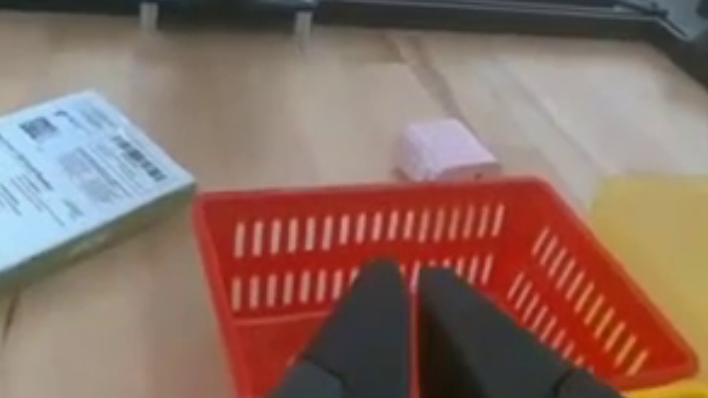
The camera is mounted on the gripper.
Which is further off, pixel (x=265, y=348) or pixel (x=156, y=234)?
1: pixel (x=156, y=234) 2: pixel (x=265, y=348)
1
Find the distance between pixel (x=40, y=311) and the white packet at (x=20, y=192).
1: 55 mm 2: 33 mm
1
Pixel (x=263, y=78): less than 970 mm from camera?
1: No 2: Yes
2
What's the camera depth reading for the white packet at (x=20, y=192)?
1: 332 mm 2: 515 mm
1
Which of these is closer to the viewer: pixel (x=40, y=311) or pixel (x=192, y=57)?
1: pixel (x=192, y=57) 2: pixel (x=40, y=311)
2
